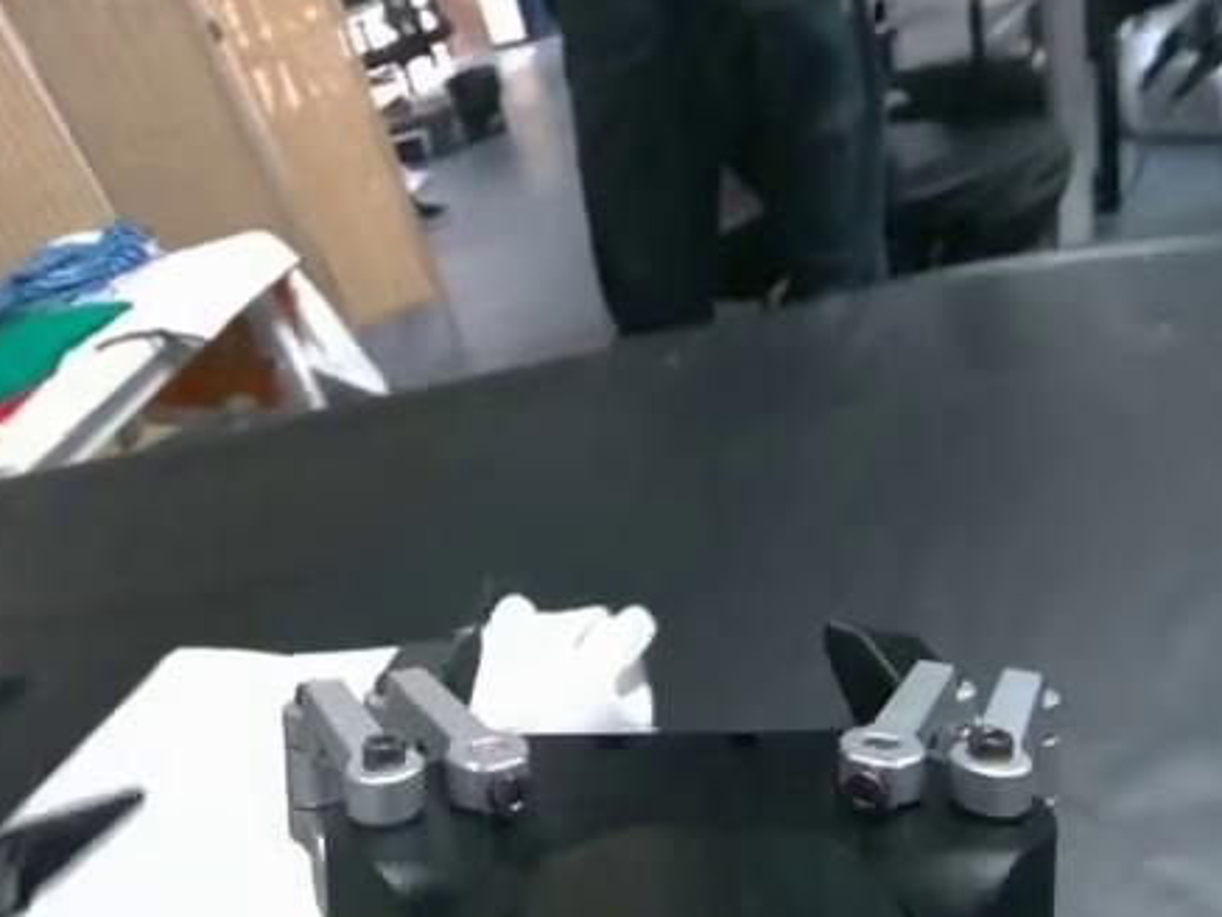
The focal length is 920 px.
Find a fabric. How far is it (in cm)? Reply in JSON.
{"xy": [722, 82], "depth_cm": 104.9}
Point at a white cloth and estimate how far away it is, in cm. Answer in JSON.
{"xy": [199, 865], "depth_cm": 37.3}
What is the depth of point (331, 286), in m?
2.337
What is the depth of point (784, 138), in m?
1.066
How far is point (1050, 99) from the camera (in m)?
1.462
